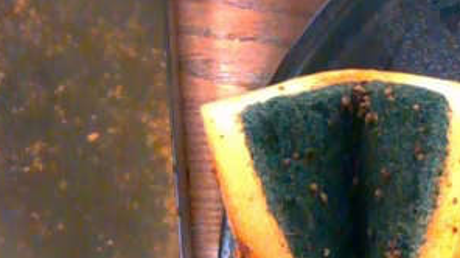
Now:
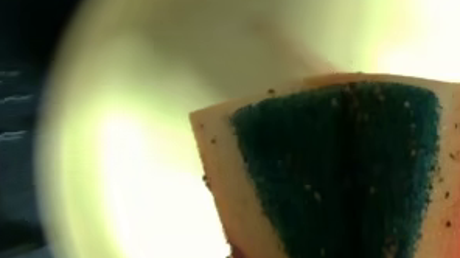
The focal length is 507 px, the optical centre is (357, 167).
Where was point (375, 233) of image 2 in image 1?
moved
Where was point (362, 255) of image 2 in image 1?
moved
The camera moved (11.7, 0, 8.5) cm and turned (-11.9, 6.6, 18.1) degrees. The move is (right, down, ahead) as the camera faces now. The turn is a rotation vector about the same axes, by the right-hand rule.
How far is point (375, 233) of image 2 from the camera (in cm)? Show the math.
In image 1: it moved, so can't triangulate
Estimated depth ≈ 8.2 cm
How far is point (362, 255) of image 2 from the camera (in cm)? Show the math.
In image 1: it moved, so can't triangulate
Estimated depth ≈ 8.1 cm
